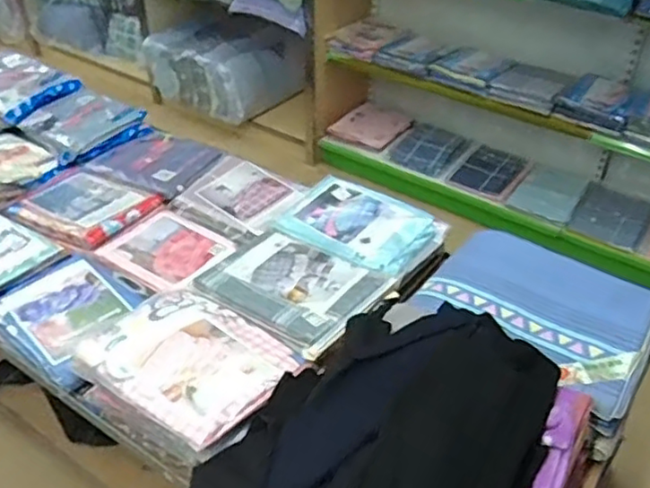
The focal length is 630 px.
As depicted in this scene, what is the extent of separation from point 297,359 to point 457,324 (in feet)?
1.208

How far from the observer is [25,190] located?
207.4cm

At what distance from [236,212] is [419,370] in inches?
39.94

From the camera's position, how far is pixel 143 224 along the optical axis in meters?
1.944

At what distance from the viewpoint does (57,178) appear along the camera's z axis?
2162 mm

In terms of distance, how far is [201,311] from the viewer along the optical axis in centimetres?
148.0

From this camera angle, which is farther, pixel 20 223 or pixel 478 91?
pixel 478 91

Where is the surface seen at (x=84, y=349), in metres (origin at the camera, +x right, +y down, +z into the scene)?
(-0.503, 0.221, 1.369)

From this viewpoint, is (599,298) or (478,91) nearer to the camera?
(599,298)

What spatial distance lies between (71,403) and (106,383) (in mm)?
191

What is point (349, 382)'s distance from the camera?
1.165m

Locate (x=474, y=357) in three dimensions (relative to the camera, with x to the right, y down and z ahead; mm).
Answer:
(287, 218, 1201)

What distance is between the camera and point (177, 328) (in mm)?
1410

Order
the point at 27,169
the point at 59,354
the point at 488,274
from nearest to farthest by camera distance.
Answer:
the point at 59,354 → the point at 488,274 → the point at 27,169

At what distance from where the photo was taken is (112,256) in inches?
71.11

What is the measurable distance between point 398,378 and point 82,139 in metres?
1.618

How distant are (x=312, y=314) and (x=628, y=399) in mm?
715

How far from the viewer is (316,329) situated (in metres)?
1.434

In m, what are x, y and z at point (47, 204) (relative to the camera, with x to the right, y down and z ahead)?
(-0.854, -0.123, 2.024)

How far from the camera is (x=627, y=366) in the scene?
1366 mm

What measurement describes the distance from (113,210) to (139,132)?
0.517 m

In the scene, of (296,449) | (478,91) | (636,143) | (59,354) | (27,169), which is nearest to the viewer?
(296,449)

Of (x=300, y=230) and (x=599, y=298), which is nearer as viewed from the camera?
(x=599, y=298)
